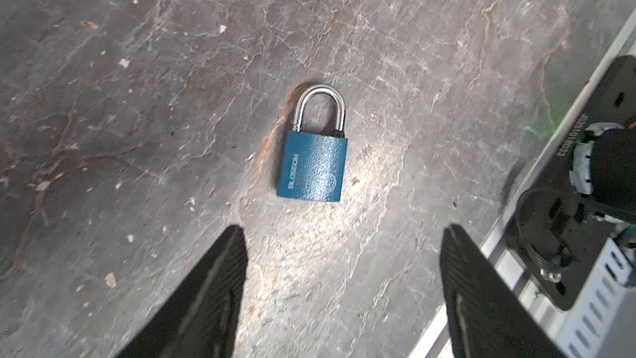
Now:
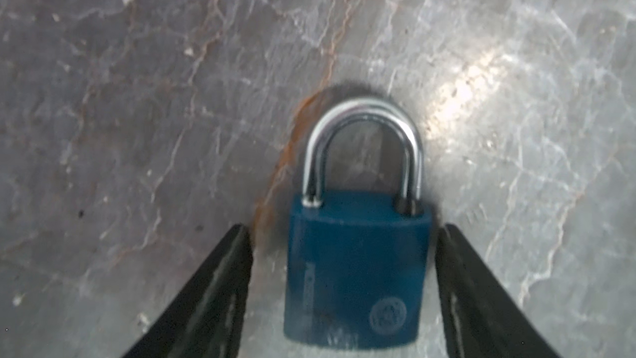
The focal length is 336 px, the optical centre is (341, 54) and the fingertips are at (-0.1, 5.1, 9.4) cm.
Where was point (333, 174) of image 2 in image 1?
[304, 123]
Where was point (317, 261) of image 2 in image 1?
[299, 153]
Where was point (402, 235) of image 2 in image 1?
[336, 143]
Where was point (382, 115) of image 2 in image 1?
[329, 93]
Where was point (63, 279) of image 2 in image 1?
[151, 172]
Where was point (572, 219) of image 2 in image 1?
[406, 155]
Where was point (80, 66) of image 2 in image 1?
[192, 57]
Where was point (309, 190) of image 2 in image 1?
[296, 122]
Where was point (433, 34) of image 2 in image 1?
[350, 65]
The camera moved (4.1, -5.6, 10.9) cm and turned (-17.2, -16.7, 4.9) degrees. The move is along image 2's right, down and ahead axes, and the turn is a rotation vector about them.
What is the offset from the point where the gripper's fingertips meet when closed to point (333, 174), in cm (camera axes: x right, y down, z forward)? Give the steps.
In image 1: (304, 123)
Lens distortion: small
Corrected for the turn = (304, 123) rotated by (17.2, 16.7, -4.9) degrees = (405, 19)
Parallax in y = 19 - 174 = -155 px
Pixels from centre = 19 - 54 = -35 px
Depth = (focal length * move down - pixels from centre * move ahead) / parallax = (336 * (-5.6) - (-35) * 10.9) / (-155) = (-1881.6 - (-381.5)) / (-155) = -1500.1 / (-155) = 9.7 cm
Right of the camera: about -0.2 cm
Down from the camera: about 3.2 cm
Offset = (right, down, depth) - fingertips = (-0.2, 3.2, 9.7) - (-0.1, 5.1, 9.4) = (-0.1, -1.9, 0.3) cm
Would closing now pinch that exact spot? maybe
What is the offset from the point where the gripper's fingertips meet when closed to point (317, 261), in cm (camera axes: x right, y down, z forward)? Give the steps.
In image 1: (299, 153)
Lens distortion: small
Corrected for the turn = (299, 153) rotated by (17.2, 16.7, -4.9) degrees = (402, 48)
Parallax in y = 48 - 261 = -213 px
Pixels from centre = 48 - 54 = -6 px
Depth = (focal length * move down - pixels from centre * move ahead) / parallax = (336 * (-5.6) - (-6) * 10.9) / (-213) = (-1881.6 - (-65.4)) / (-213) = -1816.2 / (-213) = 8.5 cm
Right of the camera: about -0.6 cm
Down from the camera: about 4.9 cm
Offset = (right, down, depth) - fingertips = (-0.6, 4.9, 8.5) - (-0.1, 5.1, 9.4) = (-0.5, -0.2, -0.9) cm
Would closing now pinch that exact spot? yes
